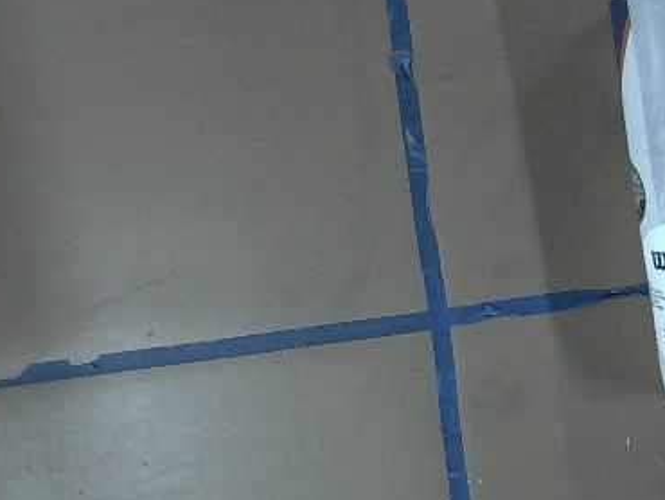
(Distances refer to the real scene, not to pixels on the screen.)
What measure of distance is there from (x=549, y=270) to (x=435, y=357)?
7.3cm

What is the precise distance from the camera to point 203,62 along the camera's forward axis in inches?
16.30

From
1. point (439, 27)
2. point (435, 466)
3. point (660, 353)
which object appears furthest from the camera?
point (435, 466)

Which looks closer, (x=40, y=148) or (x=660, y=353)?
(x=660, y=353)

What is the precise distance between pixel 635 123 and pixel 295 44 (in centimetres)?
16.6

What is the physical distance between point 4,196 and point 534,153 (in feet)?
0.863

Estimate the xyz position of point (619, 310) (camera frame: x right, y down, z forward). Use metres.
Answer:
(0.148, 0.031, 0.416)

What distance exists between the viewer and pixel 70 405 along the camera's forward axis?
44.0 cm

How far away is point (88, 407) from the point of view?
44.0 cm

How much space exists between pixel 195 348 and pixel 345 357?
0.252 feet

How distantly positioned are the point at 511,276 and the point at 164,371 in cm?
18.4

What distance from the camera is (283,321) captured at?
42.8 centimetres

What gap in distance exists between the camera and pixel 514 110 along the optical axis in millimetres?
407

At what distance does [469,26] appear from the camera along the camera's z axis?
0.403m

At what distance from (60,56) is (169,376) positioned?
0.166 metres

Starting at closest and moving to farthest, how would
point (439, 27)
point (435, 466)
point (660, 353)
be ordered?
point (660, 353) < point (439, 27) < point (435, 466)

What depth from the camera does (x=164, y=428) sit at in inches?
17.28

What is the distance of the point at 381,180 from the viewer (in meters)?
0.415

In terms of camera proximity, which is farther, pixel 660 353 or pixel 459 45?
pixel 459 45

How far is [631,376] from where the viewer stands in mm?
419

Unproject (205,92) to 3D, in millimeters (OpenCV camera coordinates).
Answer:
(-61, -76, 416)

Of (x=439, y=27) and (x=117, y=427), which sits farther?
(x=117, y=427)

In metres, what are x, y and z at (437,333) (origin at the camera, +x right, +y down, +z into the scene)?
(0.054, 0.043, 0.423)
